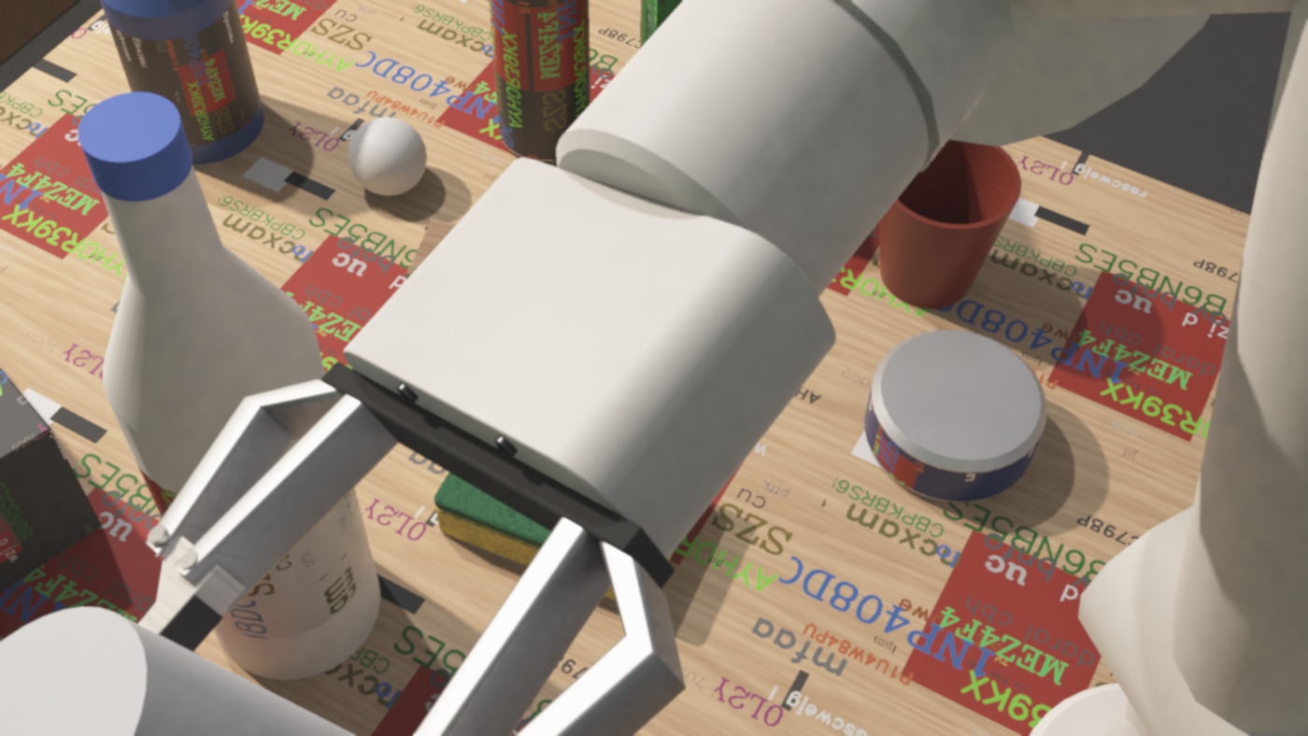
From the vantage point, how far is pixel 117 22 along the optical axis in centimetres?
78.8

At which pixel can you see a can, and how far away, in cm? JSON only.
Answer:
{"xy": [954, 416], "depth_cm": 72.4}

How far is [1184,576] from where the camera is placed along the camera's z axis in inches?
17.80

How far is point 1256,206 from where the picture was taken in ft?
1.01

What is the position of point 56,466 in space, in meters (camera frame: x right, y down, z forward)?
(-0.264, 0.044, 0.669)

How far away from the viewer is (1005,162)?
773mm

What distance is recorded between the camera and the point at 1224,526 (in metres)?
0.39

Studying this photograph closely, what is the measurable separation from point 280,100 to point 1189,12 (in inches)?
27.12

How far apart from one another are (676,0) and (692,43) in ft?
1.44

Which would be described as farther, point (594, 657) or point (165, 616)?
point (594, 657)

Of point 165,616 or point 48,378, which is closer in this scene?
point 165,616

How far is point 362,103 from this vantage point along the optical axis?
895 mm

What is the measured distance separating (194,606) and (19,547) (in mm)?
409

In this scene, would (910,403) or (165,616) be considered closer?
(165,616)

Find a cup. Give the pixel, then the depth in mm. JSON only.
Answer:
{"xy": [945, 250], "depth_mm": 760}

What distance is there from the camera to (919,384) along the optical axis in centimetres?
73.5

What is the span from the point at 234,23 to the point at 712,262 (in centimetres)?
59.5

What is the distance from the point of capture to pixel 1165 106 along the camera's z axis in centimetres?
216.5

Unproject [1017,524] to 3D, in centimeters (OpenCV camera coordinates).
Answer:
(17.5, 7.5, 72.9)
